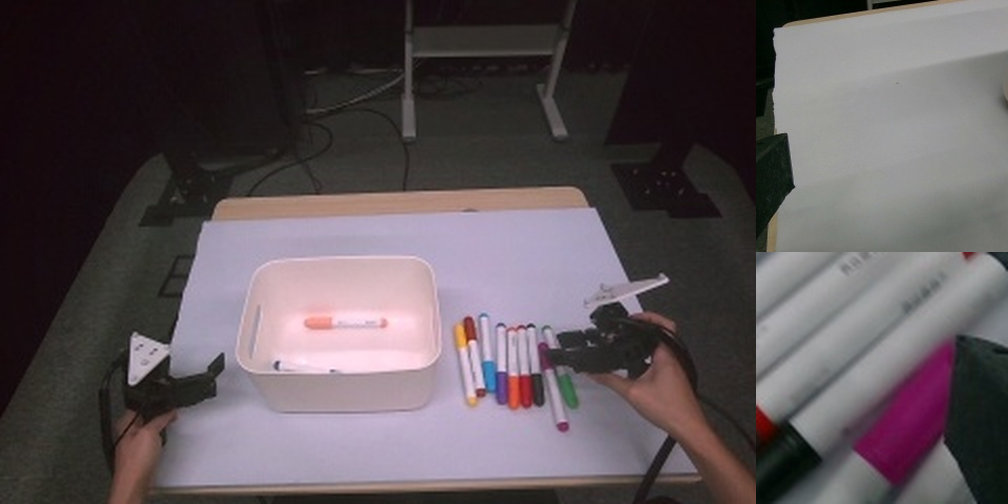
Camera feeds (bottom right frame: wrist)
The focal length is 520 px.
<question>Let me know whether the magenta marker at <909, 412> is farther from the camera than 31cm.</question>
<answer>no</answer>
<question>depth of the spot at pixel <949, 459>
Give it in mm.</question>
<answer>152mm</answer>
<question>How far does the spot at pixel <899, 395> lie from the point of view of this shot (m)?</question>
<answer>0.160m</answer>
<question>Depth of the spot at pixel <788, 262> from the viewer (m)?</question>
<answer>0.174m</answer>
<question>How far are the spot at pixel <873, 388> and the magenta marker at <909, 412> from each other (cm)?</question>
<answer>1.3cm</answer>
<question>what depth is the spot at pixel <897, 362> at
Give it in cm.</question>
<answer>16.3cm</answer>
